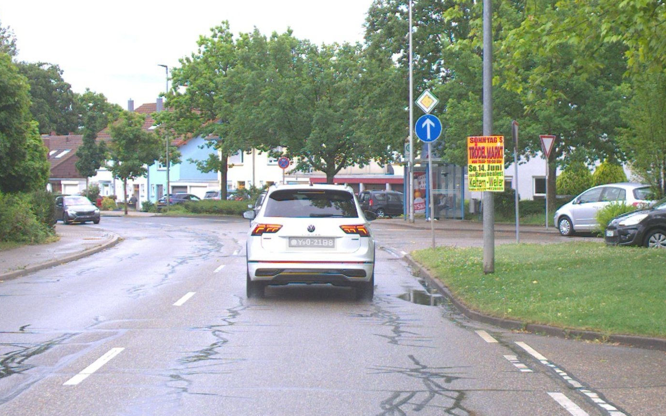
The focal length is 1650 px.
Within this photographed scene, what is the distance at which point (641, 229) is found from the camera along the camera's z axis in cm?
3458

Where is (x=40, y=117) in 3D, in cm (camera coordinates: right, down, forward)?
(-740, -227, 4176)

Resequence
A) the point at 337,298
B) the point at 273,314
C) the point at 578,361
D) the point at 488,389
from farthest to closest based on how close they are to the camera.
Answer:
1. the point at 337,298
2. the point at 273,314
3. the point at 578,361
4. the point at 488,389

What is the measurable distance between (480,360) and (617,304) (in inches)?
174

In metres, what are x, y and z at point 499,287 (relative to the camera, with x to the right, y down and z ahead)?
(2.39, 1.13, 23.64)

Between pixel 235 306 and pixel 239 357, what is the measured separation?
21.4ft

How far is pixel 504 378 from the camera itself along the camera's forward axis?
1400 cm

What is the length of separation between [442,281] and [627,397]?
14910 millimetres

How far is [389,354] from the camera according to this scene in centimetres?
1588

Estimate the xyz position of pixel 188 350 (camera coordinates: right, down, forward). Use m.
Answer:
(-1.40, 1.38, 15.98)

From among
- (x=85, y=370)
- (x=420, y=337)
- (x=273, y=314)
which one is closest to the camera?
(x=85, y=370)

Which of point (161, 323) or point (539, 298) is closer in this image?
point (161, 323)

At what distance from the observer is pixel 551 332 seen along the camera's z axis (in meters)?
18.0

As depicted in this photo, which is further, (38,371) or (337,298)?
(337,298)

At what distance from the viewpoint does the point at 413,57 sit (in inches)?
2774

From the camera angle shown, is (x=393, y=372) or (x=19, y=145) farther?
(x=19, y=145)

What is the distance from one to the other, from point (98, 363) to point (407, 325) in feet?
17.2

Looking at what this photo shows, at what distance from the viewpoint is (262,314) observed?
20488mm

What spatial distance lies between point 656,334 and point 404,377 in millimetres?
3939

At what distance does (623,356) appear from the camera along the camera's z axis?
1578cm

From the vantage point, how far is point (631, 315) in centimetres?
1807

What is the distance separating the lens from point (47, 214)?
4689 centimetres

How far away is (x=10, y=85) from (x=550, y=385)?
1117 inches
